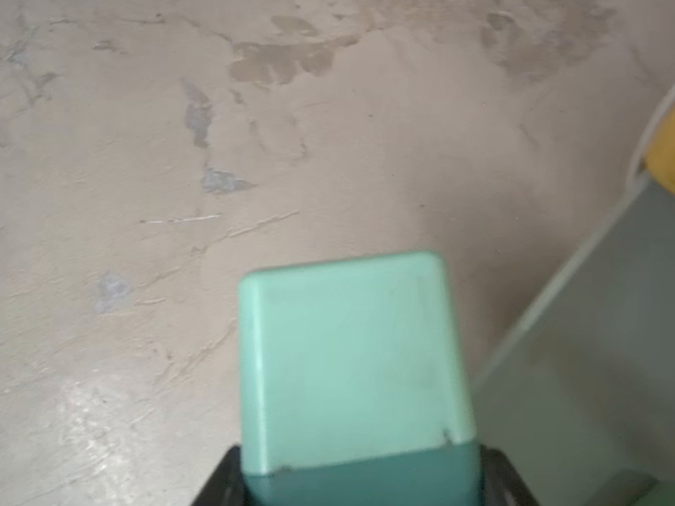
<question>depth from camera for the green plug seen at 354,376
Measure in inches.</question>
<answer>That's 3.4in.</answer>
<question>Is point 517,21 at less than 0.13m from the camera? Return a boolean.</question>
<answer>False</answer>
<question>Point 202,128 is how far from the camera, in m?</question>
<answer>About 0.260m.</answer>
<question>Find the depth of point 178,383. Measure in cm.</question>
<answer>It's about 22.9cm away.</answer>
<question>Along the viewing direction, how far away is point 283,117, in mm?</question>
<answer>About 259mm.</answer>
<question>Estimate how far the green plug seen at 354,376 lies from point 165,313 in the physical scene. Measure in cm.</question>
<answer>They're about 17.3cm apart.</answer>
